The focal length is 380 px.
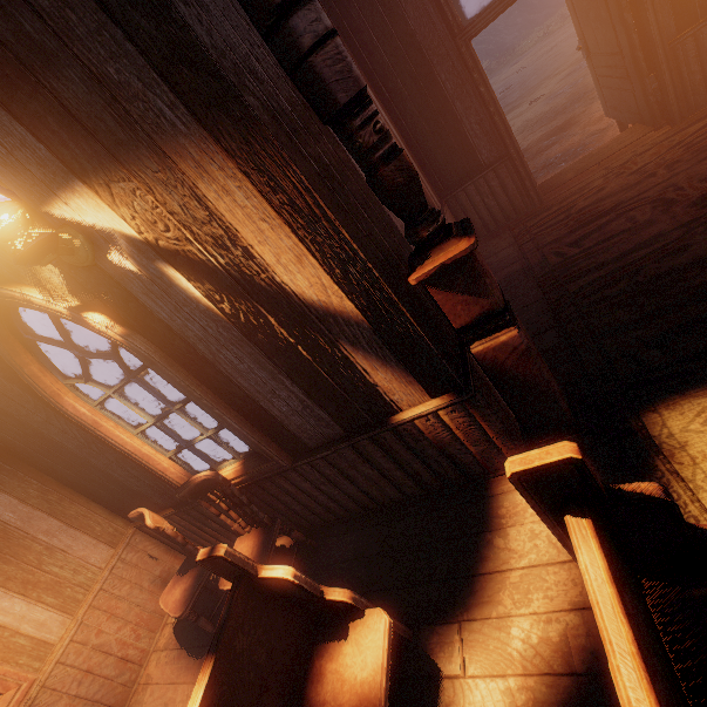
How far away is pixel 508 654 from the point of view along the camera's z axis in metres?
1.96

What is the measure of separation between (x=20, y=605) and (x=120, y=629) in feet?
2.92

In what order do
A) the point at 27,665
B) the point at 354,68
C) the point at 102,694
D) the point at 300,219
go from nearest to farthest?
the point at 354,68 < the point at 300,219 < the point at 27,665 < the point at 102,694

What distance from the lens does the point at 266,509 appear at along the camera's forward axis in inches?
137

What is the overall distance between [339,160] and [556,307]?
250cm

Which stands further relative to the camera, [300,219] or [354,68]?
[300,219]

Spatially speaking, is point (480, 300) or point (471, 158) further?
point (471, 158)

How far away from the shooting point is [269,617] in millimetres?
2012

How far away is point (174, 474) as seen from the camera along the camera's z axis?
129 inches

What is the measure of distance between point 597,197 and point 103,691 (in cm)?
716

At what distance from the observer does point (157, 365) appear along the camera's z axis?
245cm

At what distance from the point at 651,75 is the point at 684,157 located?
4.04ft

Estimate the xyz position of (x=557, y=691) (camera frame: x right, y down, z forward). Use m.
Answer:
(0.96, 1.58, 1.75)

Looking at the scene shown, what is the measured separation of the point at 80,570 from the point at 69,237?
3366mm

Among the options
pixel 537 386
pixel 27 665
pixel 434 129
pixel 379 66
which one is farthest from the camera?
pixel 434 129

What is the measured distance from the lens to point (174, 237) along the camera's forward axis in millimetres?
1960

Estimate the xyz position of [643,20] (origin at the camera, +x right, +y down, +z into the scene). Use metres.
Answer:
(3.09, -3.56, 3.98)

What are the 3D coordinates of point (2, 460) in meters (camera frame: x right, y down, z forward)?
(-3.28, 1.00, 3.55)

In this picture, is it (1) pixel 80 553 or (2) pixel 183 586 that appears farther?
(1) pixel 80 553

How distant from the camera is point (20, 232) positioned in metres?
1.83

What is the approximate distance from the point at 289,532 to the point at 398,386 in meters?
1.74

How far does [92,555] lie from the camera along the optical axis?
3.77 meters

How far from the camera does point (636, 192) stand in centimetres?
399
